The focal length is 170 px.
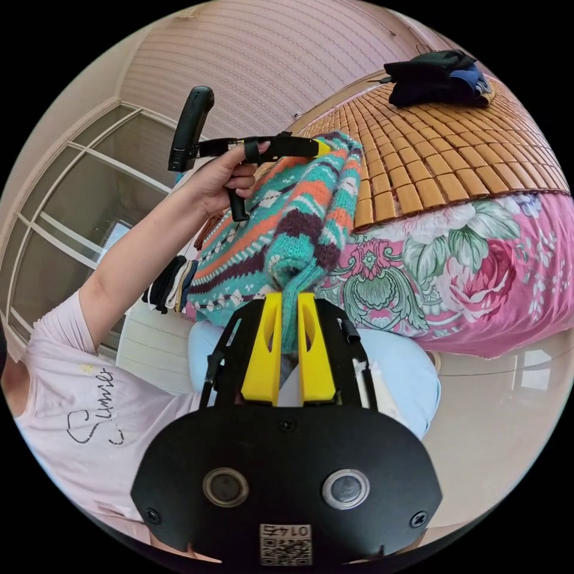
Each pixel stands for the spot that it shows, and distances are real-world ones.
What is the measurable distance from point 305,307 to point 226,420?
0.074 meters

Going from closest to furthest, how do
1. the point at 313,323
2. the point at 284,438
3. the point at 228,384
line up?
the point at 284,438 → the point at 228,384 → the point at 313,323

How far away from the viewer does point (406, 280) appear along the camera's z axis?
14.2cm

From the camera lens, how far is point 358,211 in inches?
7.69

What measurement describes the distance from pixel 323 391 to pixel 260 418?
0.086 feet

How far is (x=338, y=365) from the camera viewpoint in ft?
0.223

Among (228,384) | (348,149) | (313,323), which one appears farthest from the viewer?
(348,149)

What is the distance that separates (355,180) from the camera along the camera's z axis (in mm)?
190

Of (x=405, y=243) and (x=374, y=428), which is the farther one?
(x=405, y=243)

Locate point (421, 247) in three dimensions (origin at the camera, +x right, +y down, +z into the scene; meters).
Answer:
(0.132, -0.044, 0.130)

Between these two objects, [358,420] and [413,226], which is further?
[413,226]

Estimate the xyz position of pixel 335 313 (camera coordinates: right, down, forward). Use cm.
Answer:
(2.8, 1.2, 9.6)

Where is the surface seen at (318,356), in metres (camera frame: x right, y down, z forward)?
(0.014, 0.029, 0.072)

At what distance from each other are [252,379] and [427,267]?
171 millimetres

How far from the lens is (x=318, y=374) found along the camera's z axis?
0.211ft

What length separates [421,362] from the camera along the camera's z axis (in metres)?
0.144

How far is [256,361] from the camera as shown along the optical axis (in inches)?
2.76

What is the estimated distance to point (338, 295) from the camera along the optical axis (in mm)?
199

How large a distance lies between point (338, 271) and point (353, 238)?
0.157 feet

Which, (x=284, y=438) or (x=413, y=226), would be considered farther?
(x=413, y=226)

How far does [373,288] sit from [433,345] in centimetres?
11.2

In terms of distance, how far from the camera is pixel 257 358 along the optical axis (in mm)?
71

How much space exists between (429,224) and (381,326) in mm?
122
